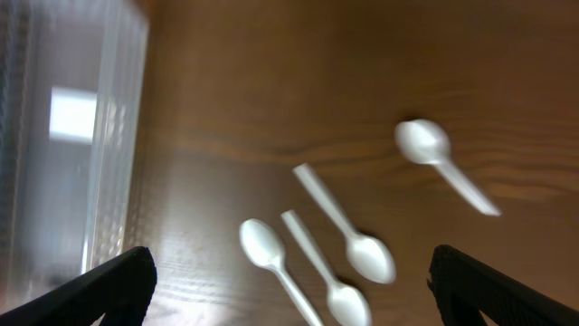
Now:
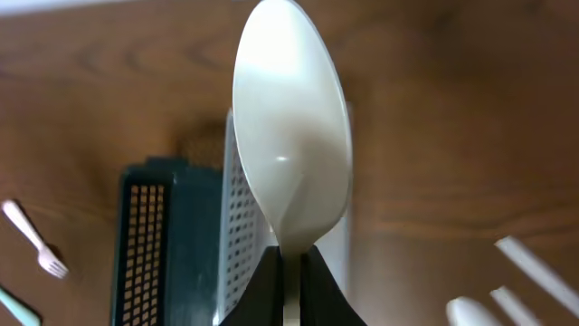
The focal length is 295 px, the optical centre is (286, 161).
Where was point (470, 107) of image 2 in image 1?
[293, 30]
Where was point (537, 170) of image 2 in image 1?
[339, 104]
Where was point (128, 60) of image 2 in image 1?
out of view
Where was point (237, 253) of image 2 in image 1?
out of view
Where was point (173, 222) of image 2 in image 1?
out of view
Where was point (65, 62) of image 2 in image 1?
out of view
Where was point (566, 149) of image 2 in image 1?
[365, 88]
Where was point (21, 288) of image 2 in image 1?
out of view
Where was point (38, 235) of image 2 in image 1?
out of view
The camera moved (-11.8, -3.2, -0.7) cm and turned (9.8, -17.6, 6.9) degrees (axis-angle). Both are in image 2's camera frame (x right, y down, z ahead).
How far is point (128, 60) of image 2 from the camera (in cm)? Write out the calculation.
Same point in image 1: out of view, so can't triangulate
Depth by eye: about 44.5 cm
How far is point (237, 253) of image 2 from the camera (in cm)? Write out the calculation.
Same point in image 1: out of view, so can't triangulate
Depth by eye: about 32.1 cm
